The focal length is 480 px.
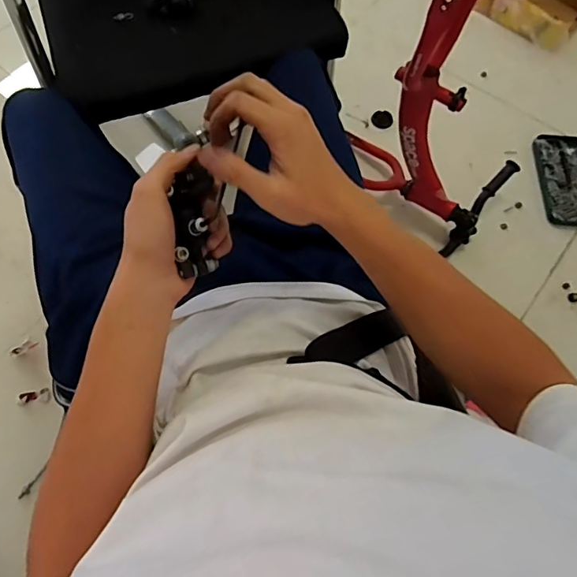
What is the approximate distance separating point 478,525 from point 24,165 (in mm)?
581

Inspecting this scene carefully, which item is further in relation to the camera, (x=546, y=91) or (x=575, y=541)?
(x=546, y=91)

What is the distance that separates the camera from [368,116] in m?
1.275

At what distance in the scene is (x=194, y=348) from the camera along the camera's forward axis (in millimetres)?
409

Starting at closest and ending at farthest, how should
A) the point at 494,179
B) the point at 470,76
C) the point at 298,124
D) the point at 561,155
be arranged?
the point at 298,124, the point at 494,179, the point at 561,155, the point at 470,76

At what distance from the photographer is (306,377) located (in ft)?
1.224

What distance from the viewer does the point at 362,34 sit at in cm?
136.8

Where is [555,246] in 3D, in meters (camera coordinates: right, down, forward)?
(0.592, -0.104, 1.168)

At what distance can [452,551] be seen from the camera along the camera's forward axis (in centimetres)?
24.4

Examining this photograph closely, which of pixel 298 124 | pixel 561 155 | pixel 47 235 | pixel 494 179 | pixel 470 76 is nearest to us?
pixel 298 124

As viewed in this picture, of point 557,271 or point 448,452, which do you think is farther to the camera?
point 557,271

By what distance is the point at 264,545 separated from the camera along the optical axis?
0.838 ft

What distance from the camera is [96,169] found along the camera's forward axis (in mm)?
540

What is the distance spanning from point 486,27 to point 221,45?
1.002 metres

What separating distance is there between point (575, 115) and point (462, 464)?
4.888ft

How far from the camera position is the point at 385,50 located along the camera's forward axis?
4.339ft

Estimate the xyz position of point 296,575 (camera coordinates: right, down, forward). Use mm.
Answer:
(2, 132, 237)

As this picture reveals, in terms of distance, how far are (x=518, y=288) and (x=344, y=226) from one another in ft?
2.996

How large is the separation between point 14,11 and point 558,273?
3.845ft

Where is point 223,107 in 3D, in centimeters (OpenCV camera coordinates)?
(-5.1, -13.9, 35.1)

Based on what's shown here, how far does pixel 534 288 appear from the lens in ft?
3.790

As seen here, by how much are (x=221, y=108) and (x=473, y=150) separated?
105.0 centimetres
